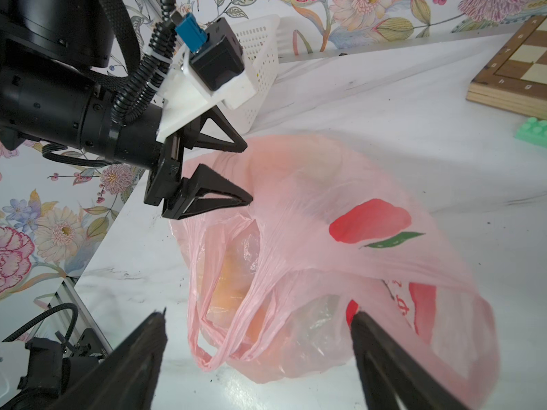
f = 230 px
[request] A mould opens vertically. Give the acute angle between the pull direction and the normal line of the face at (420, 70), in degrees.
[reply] 0°
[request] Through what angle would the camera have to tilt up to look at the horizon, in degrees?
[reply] 55°
